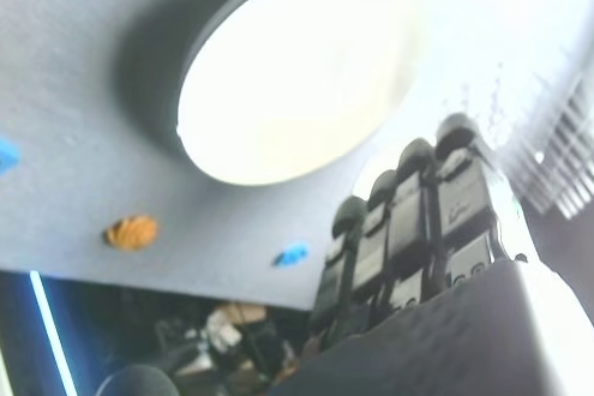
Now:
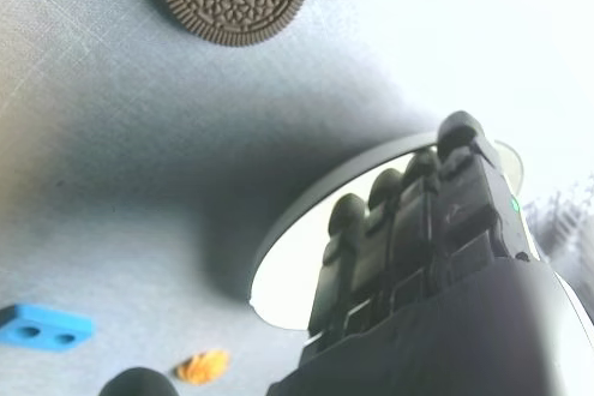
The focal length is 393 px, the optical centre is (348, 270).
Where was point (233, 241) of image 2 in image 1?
[156, 69]
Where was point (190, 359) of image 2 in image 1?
[119, 222]
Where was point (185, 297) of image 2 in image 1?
[110, 134]
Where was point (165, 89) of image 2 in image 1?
out of view
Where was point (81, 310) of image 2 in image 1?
[3, 131]
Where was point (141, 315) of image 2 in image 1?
[65, 150]
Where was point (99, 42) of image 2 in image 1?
out of view
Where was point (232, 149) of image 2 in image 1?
out of view
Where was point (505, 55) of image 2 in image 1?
out of view
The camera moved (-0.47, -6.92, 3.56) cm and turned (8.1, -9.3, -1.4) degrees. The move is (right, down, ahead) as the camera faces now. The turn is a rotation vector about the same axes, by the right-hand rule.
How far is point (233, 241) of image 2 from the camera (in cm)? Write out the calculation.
Match in image 1: (156, 69)
Lens distortion: small
Without the rotation = (156, 69) rotated by (-8.1, 9.3, 1.4) degrees = (242, 141)
Disparity in y = 141 − 241 = -100 px
Pixels from centre = 141 − 270 = -129 px
Depth = (focal length × move down − pixels from centre × move ahead) / disparity = (393 × (-6.92) − (-129) × 3.56) / (-100) = (-2719.56 − (-459.24)) / (-100) = -2260.32 / (-100) = 22.6 cm
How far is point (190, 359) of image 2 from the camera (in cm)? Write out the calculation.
Match in image 1: (119, 222)
Lens distortion: small
Without the rotation = (119, 222) rotated by (-8.1, 9.3, 1.4) degrees = (200, 275)
Disparity in y = 275 − 359 = -84 px
Pixels from centre = 275 − 270 = 5 px
Depth = (focal length × move down − pixels from centre × move ahead) / disparity = (393 × (-6.92) − 5 × 3.56) / (-84) = (-2719.56 − 17.8) / (-84) = -2737.36 / (-84) = 32.6 cm
